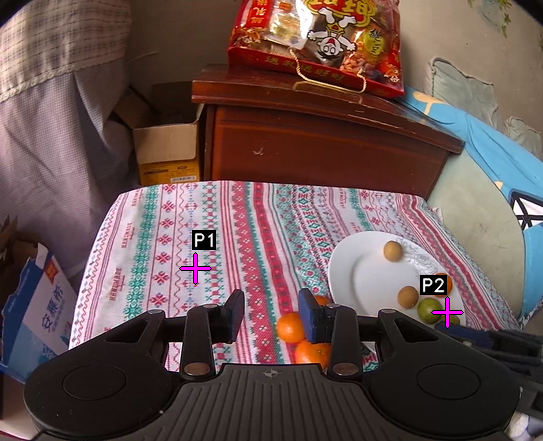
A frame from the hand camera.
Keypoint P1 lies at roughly 10.4 in from the camera.
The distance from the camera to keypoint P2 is 10.2 in.
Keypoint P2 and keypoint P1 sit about 12.4 in from each other.
